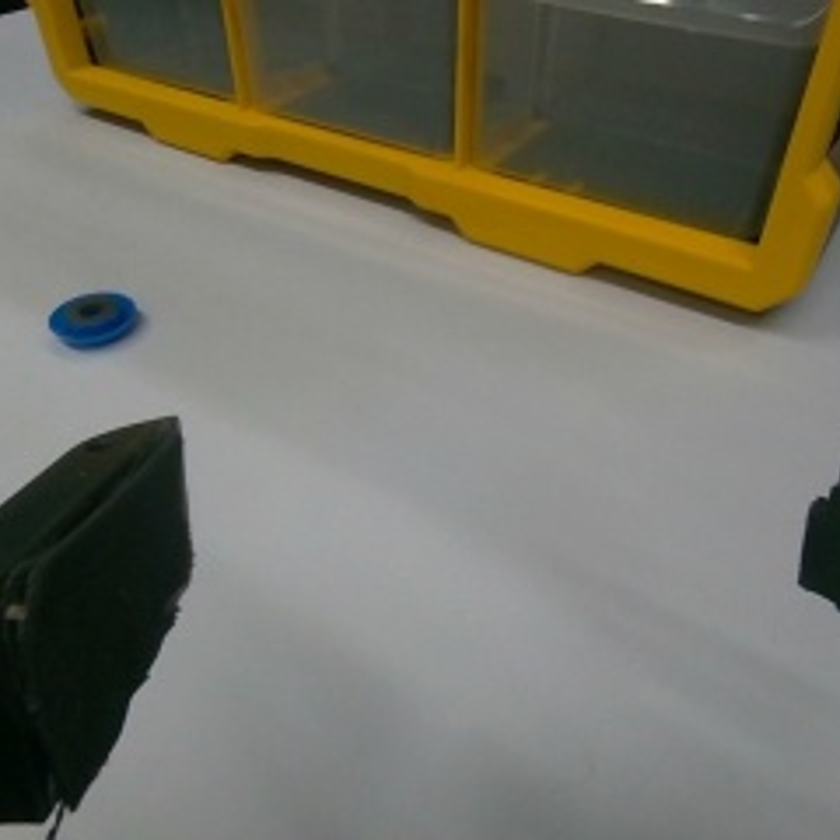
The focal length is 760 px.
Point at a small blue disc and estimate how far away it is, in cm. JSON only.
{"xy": [99, 316], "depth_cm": 26.4}
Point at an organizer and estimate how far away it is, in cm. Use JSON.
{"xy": [635, 134], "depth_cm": 26.3}
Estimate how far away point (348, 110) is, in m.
0.326
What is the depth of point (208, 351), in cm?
26.0
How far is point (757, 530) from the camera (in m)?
0.201
